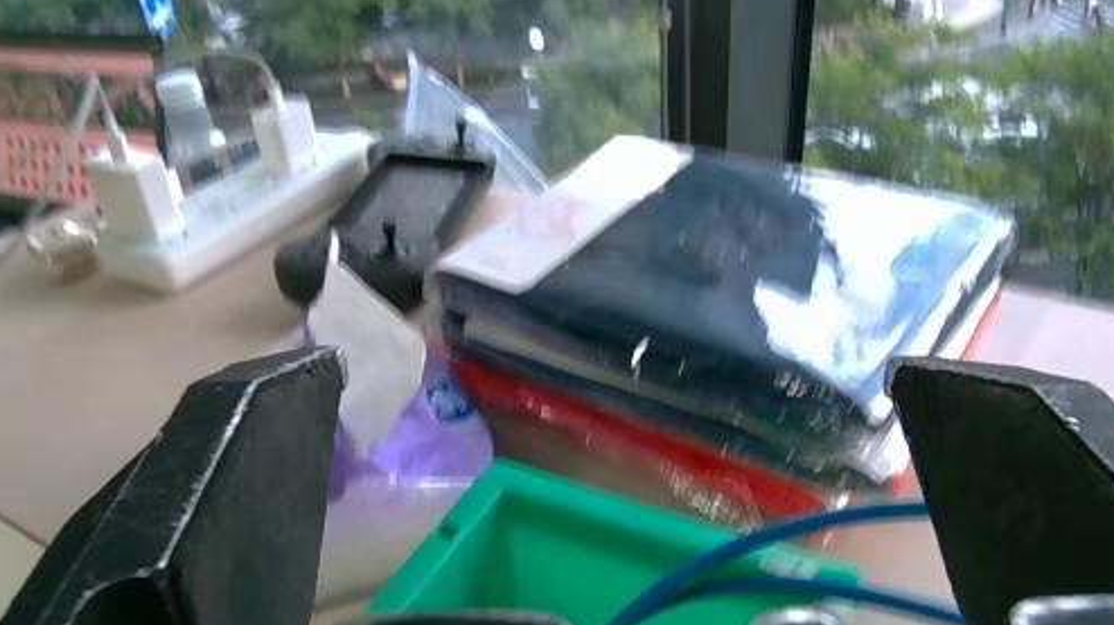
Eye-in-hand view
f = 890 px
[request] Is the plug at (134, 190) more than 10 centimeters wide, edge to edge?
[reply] no
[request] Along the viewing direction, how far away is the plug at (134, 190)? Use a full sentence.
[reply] The plug at (134, 190) appears at a camera distance of 62.1 centimeters.
